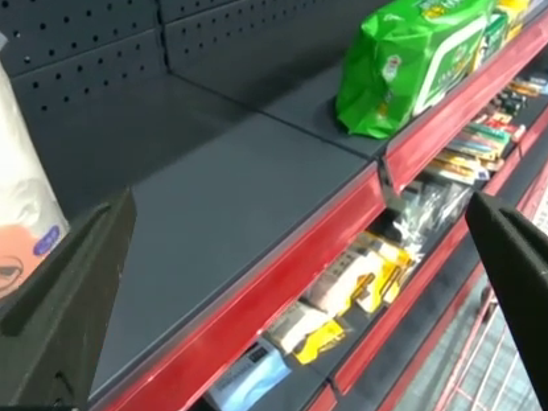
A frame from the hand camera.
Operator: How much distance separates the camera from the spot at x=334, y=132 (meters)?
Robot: 0.416 meters from the camera.
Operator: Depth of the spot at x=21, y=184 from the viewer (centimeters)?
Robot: Estimated at 25.5 centimeters.
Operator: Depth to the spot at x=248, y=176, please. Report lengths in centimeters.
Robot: 36.9 centimeters.
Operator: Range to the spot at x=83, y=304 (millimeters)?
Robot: Approximately 95 millimeters.
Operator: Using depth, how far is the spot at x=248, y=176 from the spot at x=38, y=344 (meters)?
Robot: The distance is about 0.297 meters.
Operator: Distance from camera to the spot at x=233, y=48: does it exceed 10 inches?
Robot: Yes.
